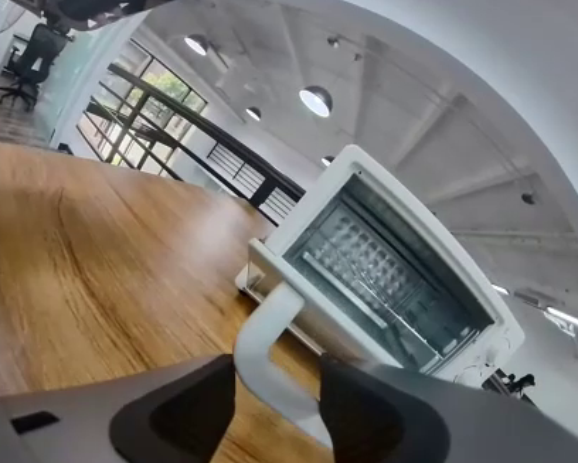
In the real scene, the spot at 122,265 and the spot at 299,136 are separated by 625cm, point to point.
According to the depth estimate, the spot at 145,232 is 27cm from the camera.
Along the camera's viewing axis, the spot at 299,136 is 581cm out.
